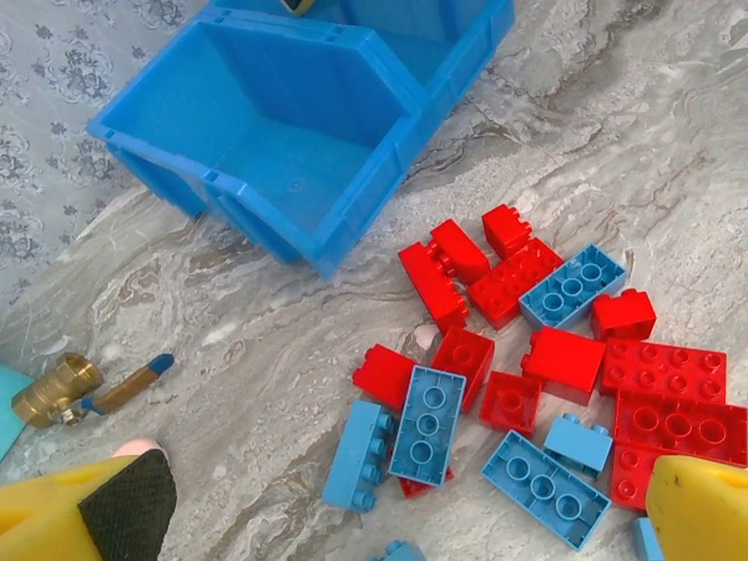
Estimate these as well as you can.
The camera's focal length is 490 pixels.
Operator: In this image, is the small blue brick seen at (559, 302) less than 20 inches from the tips of the fingers?
Robot: yes
Operator: How much more must the gripper move forward for its fingers to be level with the big blue brick seen at (429, 423)? Reply in plain English.
Robot: The remaining forward travel before the fingers are even with the big blue brick seen at (429, 423) is 6.3 inches.
Operator: How far is the big blue brick seen at (429, 423) displaced sideways from the gripper fingers? Reply in plain English.
Robot: To line the gripper up with the big blue brick seen at (429, 423), it needs to move 0.6 inches right.
